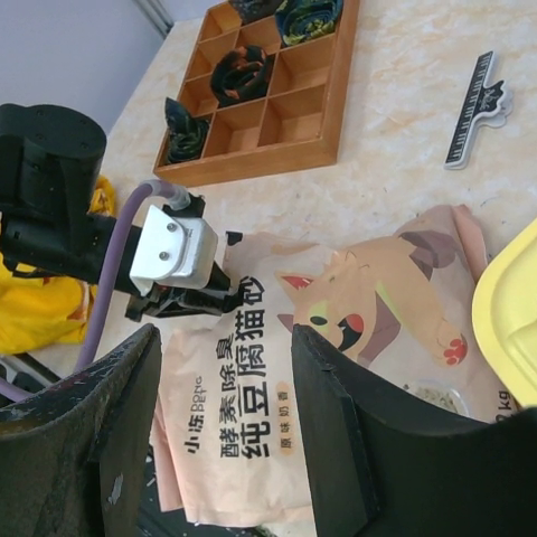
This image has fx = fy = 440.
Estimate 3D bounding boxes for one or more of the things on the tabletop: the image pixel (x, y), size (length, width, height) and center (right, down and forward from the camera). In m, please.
- black and white comb: [490, 106], [0.144, 0.042, 0.022], [0.222, -0.165, 0.463] m

